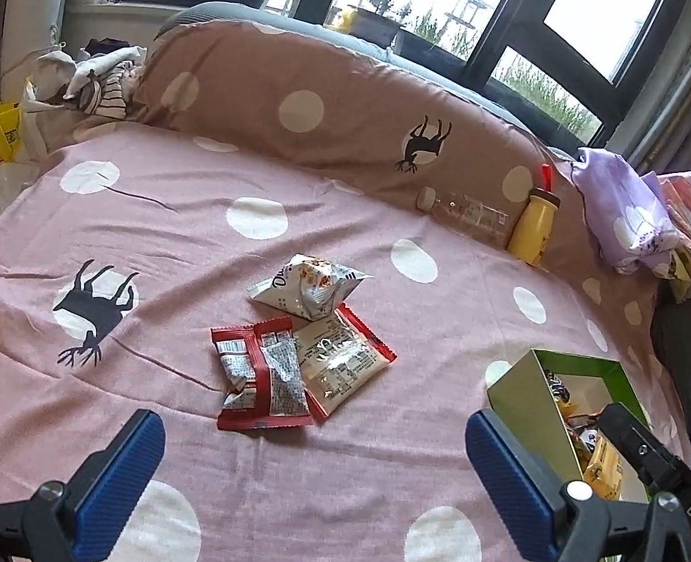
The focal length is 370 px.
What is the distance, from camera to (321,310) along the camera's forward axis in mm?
297

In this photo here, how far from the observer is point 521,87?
115.3 centimetres

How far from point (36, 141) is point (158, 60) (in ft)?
0.748

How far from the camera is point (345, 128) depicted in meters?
0.538

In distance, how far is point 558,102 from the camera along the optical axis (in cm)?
117.5

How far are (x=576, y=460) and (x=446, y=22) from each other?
4.329 ft

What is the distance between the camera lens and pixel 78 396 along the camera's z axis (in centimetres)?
18.0

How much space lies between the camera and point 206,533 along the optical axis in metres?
0.162

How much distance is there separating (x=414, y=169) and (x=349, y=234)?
22.7 cm

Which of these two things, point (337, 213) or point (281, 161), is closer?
point (337, 213)

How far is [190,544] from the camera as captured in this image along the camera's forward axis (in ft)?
0.502

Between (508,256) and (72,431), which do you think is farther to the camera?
(508,256)

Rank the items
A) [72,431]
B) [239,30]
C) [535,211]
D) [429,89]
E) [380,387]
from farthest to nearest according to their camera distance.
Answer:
1. [535,211]
2. [429,89]
3. [239,30]
4. [380,387]
5. [72,431]

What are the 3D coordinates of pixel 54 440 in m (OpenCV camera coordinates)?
(-0.176, 0.094, 0.153)

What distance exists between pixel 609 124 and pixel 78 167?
5.708 ft

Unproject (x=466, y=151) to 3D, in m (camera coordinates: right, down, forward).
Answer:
(0.207, -0.221, 0.573)

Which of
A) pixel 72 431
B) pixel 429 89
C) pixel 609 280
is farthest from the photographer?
pixel 609 280

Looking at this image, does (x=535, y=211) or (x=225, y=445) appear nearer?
(x=225, y=445)

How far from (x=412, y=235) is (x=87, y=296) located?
38.5cm

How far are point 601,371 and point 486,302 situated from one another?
0.601 feet

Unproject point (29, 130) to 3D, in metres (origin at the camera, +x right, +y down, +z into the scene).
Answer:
(-0.471, -0.245, 0.365)

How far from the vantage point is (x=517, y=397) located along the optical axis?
300mm

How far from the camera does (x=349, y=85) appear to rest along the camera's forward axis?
509 mm
